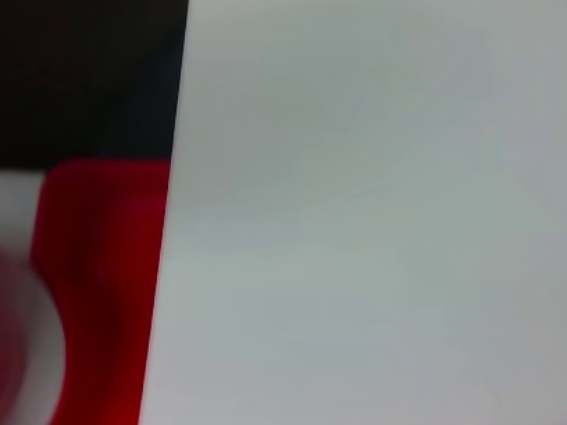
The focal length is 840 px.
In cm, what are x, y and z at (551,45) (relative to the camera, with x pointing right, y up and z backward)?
(7.5, 4.7, -23.7)

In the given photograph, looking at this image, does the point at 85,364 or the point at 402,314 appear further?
the point at 85,364

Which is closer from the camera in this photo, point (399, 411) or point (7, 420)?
point (399, 411)

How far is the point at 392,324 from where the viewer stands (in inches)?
8.81

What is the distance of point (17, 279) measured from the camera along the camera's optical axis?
2.169ft

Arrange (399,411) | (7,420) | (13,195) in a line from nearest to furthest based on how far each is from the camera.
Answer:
(399,411), (7,420), (13,195)

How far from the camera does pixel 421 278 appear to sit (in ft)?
0.740

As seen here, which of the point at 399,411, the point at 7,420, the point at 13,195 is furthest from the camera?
the point at 13,195

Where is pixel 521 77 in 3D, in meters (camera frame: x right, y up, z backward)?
(0.067, 0.038, -0.236)

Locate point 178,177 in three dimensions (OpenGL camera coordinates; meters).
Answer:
(-0.031, 0.010, -0.248)

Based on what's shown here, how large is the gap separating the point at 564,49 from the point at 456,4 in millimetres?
34

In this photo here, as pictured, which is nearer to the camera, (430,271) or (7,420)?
(430,271)

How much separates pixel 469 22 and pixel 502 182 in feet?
0.162

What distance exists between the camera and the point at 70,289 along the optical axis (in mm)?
714

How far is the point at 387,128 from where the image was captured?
0.785 ft

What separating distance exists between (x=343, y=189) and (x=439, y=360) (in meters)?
0.054

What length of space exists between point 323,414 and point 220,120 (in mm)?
91

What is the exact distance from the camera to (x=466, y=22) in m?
0.243

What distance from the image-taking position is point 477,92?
0.777 feet

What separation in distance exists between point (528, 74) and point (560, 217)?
0.042 m

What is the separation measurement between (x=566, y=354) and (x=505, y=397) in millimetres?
19

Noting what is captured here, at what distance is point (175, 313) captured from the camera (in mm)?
236

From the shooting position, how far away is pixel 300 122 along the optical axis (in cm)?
24.5
